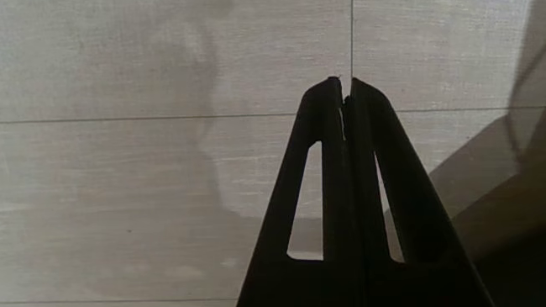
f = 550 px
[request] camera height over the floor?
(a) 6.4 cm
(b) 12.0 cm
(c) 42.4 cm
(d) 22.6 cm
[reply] c
